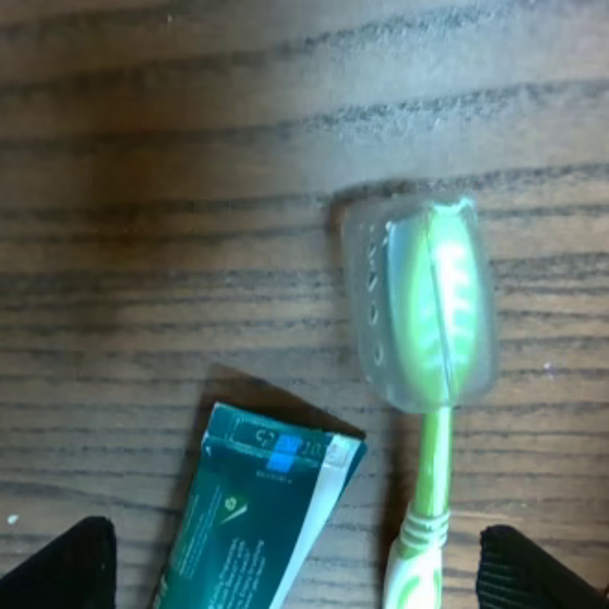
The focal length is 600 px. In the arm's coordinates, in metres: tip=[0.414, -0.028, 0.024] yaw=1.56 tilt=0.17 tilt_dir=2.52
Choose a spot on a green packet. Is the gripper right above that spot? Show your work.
Green packet: pixel (277, 467)
Spot straight below the gripper: (287, 468)
Gap right in the picture ≈ -0.002 m
Gap up in the picture ≈ 0.000 m
Picture right, in the arm's axes = (cos(yaw), sin(yaw)) = (cos(1.56), sin(1.56)) = (0.011, 1.000)
Picture up, in the arm's axes = (-sin(yaw), cos(yaw)) = (-1.000, 0.011)
Move = gap right * picture right + gap up * picture up = -0.002 * (0.011, 1.000) + 0.000 * (-1.000, 0.011) = (0.000, -0.002) m
Target = tip + move = (0.414, -0.028) + (0.000, -0.002) = (0.414, -0.030) m
Length of the move = sqrt(0.000^2 + (-0.002)^2) = 0.002 m
Lined up (within 0.02 m)? 0.002 < 0.02, so yes
